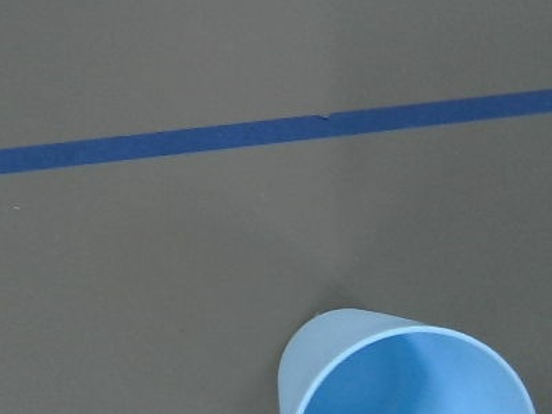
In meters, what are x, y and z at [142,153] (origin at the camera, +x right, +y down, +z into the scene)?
(-0.054, -0.022, 0.258)

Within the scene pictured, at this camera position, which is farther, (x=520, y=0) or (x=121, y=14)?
(x=520, y=0)

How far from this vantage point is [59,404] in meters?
0.257

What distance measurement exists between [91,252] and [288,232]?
0.081 m

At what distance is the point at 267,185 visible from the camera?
0.266 metres

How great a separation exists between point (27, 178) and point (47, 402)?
9.1cm

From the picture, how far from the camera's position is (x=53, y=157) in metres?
0.253

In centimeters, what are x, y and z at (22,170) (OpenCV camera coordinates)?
(-10.0, -1.5, 25.1)

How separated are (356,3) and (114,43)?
0.100m

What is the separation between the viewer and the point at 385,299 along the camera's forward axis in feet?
0.904

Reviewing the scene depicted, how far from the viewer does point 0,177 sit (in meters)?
0.250

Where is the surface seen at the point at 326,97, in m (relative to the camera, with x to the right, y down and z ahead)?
(0.021, -0.045, 0.269)

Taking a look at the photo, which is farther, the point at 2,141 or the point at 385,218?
the point at 385,218

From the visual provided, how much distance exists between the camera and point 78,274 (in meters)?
0.256

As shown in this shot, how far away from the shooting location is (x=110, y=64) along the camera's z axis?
0.255 meters

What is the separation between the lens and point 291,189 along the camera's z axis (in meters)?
0.268

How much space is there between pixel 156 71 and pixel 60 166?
54 mm

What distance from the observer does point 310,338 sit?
23.9 cm

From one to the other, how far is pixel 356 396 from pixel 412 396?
0.88 inches

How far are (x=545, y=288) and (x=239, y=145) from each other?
14.7 cm

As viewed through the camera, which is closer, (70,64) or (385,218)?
(70,64)
